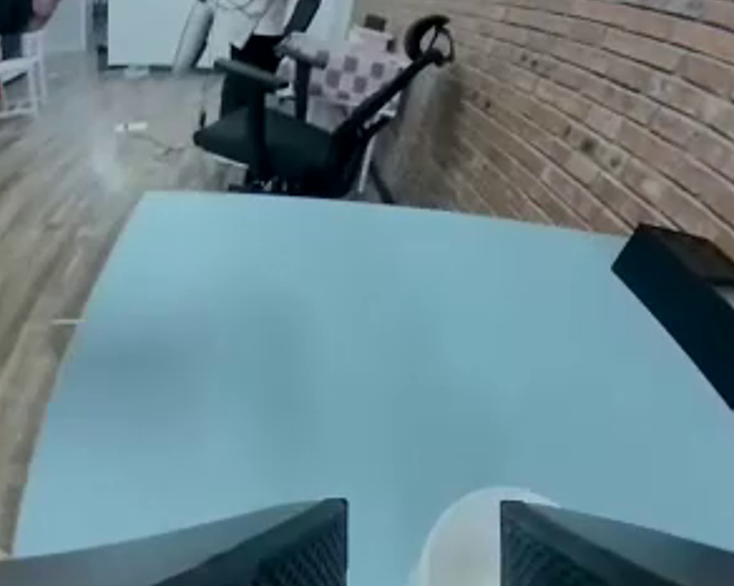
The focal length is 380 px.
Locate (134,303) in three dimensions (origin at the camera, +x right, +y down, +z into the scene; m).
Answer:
(-0.185, 0.006, 0.282)

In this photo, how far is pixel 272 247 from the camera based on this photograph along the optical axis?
36.6 cm

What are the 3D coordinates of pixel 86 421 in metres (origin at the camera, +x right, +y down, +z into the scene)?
(-0.176, 0.076, 0.204)

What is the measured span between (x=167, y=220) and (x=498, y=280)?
1.162 ft

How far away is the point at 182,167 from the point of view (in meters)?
2.086

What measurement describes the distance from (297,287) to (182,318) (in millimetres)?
98

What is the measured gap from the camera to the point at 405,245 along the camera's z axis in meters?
0.413

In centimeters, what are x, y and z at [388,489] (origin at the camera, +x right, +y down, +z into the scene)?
(1.1, 11.6, 20.8)

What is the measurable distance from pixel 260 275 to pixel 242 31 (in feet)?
6.015

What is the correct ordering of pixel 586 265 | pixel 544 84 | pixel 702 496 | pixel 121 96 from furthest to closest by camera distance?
pixel 121 96, pixel 544 84, pixel 586 265, pixel 702 496

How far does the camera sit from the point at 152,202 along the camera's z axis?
390mm

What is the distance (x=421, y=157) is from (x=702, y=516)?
66.78 inches

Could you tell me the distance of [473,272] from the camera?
15.60 inches

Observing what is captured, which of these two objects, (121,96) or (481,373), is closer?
(481,373)

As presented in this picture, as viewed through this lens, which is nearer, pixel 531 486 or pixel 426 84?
pixel 531 486

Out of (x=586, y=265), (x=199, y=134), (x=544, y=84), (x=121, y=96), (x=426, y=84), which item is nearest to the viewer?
(x=586, y=265)

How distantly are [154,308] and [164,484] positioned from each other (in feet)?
0.471

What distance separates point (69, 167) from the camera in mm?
1898

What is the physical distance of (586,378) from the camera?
30.3 centimetres

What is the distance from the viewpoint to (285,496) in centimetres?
19.6

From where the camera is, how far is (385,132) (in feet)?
7.292

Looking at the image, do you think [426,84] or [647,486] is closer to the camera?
[647,486]

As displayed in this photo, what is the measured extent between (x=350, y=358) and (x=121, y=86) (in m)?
4.385
